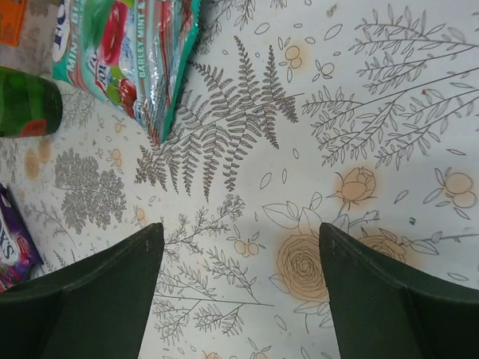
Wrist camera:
Sliding the purple candy bag at (x=12, y=248) straight sideways out of the frame, which way is the shorter trip, left or right?

left

Which direction, left or right, do you sweep the orange packet at (x=6, y=9) to get it farther from the gripper, as the camera sees it?

left

Working up from the photo's lower edge, would the orange packet at (x=6, y=9) be met sooner than the green bottle at (x=24, y=101)?

no

If you kept only the pixel columns with index above width / 2, would the green bottle at (x=24, y=101) still be visible?

no

